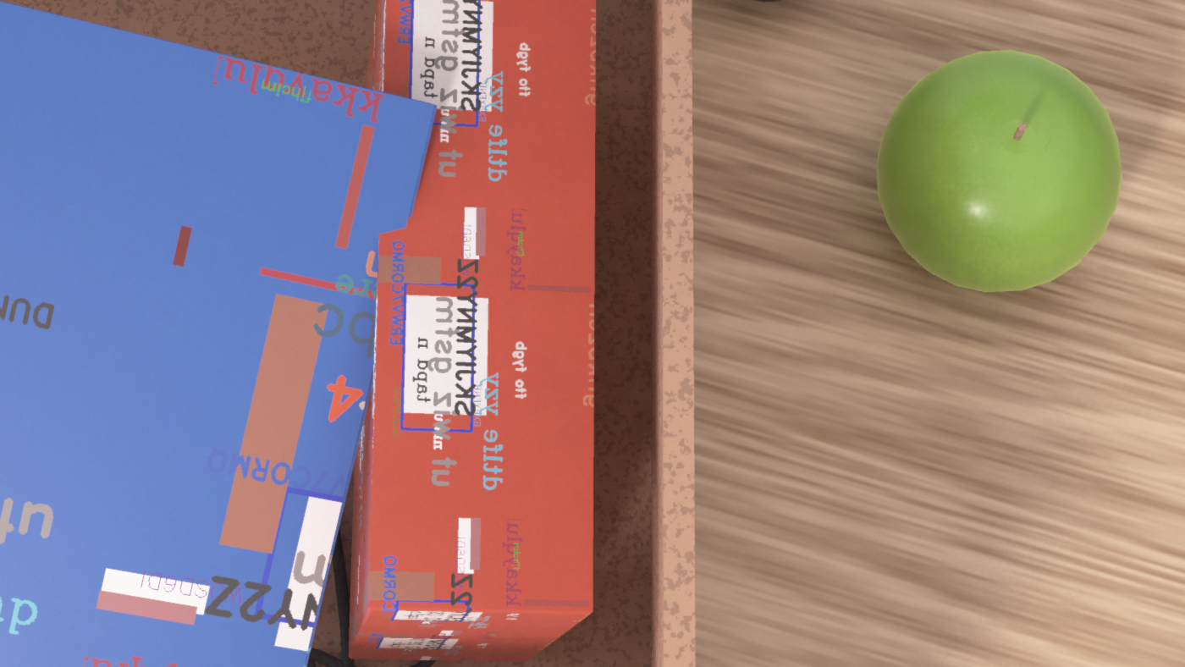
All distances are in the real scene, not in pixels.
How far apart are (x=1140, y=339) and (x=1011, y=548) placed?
0.088 m

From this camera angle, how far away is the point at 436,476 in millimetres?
604

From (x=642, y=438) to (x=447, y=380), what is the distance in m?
0.169

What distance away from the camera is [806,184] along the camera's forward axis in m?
0.791

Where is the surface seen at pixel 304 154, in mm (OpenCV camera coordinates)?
(-79, -49, 608)

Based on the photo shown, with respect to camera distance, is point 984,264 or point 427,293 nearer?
point 427,293

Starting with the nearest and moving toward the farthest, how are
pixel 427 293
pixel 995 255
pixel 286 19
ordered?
pixel 427 293 → pixel 995 255 → pixel 286 19

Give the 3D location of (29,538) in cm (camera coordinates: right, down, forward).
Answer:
(-15.4, 5.6, 60.7)

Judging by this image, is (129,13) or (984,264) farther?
(129,13)

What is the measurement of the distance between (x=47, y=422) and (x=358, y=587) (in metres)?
0.117

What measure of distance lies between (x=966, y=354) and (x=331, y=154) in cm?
26.8

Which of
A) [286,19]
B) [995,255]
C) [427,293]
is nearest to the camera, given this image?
[427,293]

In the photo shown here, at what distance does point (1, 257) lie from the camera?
59.4 centimetres

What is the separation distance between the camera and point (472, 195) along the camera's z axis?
62.3 cm

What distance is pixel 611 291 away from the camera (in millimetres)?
780

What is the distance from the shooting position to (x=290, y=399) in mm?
618

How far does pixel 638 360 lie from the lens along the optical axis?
2.540 feet

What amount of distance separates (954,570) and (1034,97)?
163 mm

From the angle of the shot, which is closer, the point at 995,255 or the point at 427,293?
the point at 427,293

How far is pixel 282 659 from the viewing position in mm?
629

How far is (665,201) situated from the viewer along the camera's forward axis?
56.1 cm

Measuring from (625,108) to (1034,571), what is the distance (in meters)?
0.217

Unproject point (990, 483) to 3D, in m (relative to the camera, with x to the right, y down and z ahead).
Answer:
(0.137, 0.052, 0.766)
